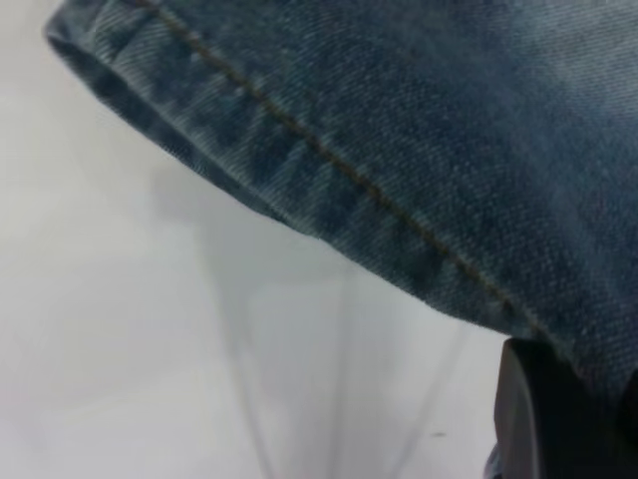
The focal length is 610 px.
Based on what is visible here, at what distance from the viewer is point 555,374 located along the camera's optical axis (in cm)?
10.9

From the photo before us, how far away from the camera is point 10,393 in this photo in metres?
0.251

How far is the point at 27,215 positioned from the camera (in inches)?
8.68

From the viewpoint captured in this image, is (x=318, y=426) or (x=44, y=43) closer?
(x=44, y=43)

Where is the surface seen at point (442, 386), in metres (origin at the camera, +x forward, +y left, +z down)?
(0.268, -0.051, 0.061)

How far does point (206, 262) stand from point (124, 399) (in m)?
0.073

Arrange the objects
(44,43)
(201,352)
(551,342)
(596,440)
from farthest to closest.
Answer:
1. (201,352)
2. (44,43)
3. (551,342)
4. (596,440)

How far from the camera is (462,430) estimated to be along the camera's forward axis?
0.278 m

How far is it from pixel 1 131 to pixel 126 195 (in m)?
0.044

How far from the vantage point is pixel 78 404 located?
0.256 metres

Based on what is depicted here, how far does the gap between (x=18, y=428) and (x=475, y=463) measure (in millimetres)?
202

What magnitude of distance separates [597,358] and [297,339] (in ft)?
0.499

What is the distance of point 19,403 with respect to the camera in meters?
0.253

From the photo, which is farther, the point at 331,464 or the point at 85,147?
the point at 331,464

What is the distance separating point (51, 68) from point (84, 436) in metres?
0.153

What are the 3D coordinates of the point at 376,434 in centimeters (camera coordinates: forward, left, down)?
(27.6, -2.3, 8.4)

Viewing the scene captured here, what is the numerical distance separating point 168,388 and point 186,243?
67 mm

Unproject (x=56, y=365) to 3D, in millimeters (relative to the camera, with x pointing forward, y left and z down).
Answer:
(247, 108, 48)

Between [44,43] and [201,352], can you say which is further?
[201,352]

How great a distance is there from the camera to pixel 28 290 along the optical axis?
23.3 centimetres

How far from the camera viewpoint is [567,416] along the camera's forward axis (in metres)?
0.095

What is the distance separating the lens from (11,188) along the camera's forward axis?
8.50 inches

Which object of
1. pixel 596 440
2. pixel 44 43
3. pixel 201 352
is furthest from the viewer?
pixel 201 352
